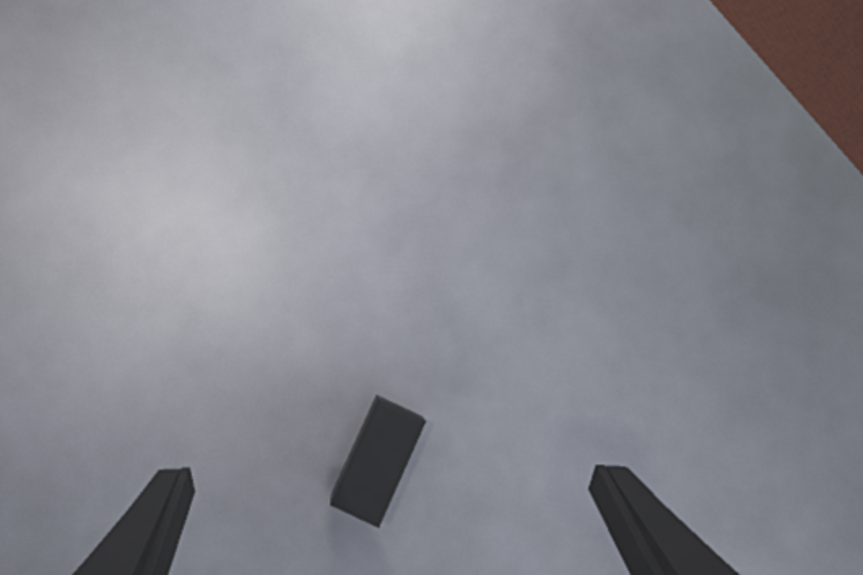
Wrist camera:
Need depth of the block from the camera.
Estimated at 215 mm.

Estimate the gripper-frame move that brings the fingertips to the point at (553, 218).
Travel 86 mm right, 20 mm up and 135 mm forward.

What lateral correction lines the TCP up with the point at (397, 476)?
8 mm right, more or less.

Say whether the arm needs to shift left or right to align with the point at (753, 338).
Right.

